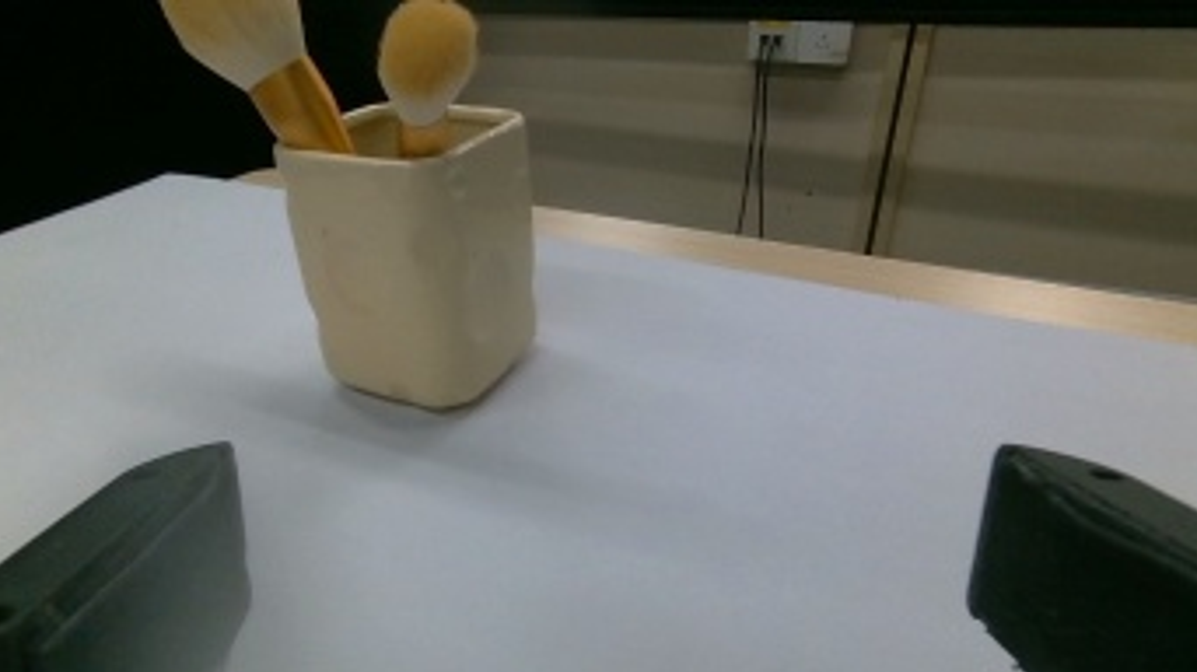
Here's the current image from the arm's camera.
Side to side, the width of the gold ferrule at (288, 96) is about 1.0 in.
The distance separating the gold ferrule at (288, 96) and the makeup brush at (428, 43) is roughly 2.8 in.
The nearer to the camera, of the makeup brush at (428, 43) and the gold ferrule at (288, 96), is the makeup brush.
